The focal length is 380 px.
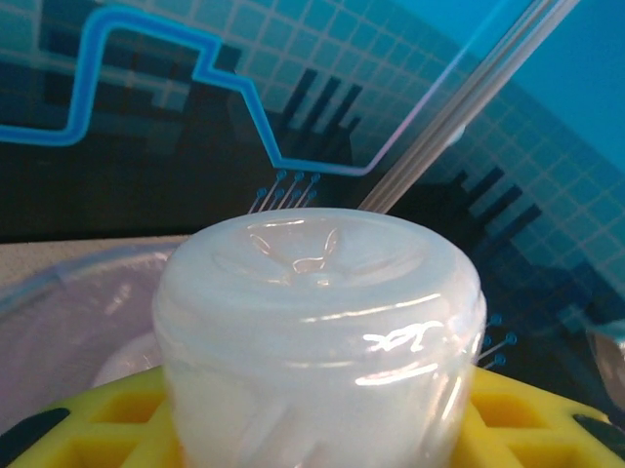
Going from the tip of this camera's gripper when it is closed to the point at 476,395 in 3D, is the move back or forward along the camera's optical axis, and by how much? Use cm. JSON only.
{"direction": "back", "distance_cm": 2.4}

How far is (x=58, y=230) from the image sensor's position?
46.0 cm

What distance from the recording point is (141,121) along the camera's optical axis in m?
0.40

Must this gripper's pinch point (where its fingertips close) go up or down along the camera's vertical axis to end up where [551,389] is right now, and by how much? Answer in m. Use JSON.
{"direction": "down", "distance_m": 0.208}

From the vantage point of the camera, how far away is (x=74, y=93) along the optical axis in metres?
0.35

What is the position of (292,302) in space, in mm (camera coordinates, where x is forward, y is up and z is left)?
(61, -11, 3)

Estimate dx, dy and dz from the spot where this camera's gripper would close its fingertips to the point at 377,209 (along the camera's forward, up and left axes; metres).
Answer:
(0.681, 0.084, -0.131)

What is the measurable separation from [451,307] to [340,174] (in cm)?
61.6

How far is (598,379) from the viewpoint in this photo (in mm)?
539

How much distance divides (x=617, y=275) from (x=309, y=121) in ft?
1.56

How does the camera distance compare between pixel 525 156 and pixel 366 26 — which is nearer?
pixel 366 26

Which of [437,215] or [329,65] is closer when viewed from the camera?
[329,65]

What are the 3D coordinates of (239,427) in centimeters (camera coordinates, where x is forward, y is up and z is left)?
(5.2, -2.7, 1.0)

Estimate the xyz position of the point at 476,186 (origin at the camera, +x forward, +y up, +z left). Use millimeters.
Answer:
(650, 80, -281)

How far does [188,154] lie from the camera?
47.0cm

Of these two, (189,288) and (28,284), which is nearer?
(189,288)

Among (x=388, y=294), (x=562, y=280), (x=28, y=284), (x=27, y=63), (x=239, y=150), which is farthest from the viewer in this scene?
(x=562, y=280)

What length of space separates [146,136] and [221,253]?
400 mm

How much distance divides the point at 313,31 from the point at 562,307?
52.4 centimetres

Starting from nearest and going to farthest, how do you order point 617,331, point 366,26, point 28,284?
point 28,284
point 617,331
point 366,26

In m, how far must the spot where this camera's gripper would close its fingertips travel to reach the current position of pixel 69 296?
0.12

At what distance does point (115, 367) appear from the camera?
18.1cm

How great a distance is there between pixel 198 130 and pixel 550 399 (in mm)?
449

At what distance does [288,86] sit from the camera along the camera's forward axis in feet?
1.52

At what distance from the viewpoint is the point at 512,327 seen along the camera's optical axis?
619 millimetres

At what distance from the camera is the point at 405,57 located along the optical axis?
519 millimetres

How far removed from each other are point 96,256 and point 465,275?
159 millimetres
